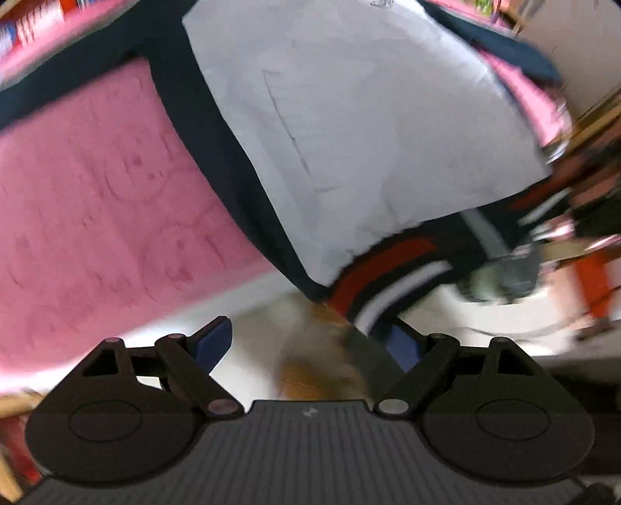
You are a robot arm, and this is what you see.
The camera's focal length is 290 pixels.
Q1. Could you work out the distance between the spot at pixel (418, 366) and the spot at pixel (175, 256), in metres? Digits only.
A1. 0.151

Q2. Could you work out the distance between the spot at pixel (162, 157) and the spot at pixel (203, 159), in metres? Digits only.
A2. 0.036

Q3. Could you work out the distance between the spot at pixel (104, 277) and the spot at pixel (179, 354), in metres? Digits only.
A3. 0.121

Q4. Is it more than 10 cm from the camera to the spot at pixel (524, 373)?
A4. no

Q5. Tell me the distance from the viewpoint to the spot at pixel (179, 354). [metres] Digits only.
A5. 0.080

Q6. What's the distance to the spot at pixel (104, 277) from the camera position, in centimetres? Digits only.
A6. 15.3

